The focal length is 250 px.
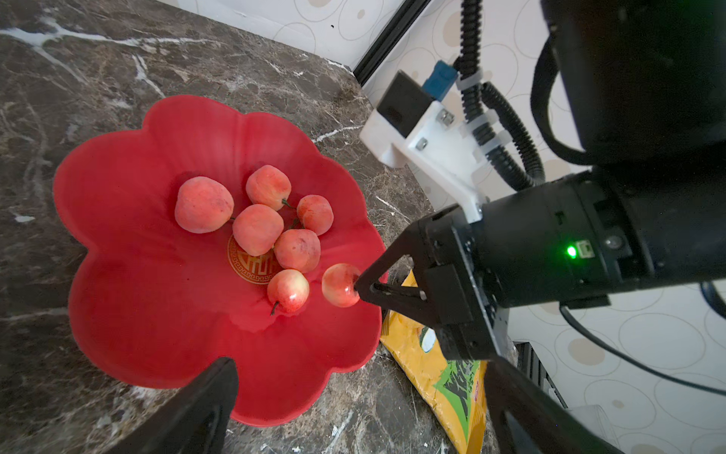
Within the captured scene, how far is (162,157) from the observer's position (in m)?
0.195

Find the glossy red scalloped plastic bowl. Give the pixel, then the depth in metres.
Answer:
(130, 165), 0.171 metres

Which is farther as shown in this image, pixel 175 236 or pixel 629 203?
pixel 175 236

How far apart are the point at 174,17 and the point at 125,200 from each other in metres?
0.272

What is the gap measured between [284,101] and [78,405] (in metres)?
0.359

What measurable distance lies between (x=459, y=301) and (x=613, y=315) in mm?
601

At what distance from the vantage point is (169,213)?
0.665ft

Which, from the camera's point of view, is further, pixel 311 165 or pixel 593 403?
pixel 593 403

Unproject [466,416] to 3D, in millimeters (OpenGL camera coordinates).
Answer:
(130, -217, -310)

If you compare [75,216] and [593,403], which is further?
[593,403]

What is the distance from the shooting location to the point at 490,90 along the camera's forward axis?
0.145 meters

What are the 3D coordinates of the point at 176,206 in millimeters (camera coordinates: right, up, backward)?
(-143, 15, -198)

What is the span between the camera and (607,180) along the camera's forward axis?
0.108 meters

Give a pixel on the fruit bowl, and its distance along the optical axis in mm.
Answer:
(137, 255), 165 mm

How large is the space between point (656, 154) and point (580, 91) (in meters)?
0.031

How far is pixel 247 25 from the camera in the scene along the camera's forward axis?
39.9cm

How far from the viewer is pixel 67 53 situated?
212 millimetres

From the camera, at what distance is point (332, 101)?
0.472 meters

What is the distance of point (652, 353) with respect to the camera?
0.475 meters
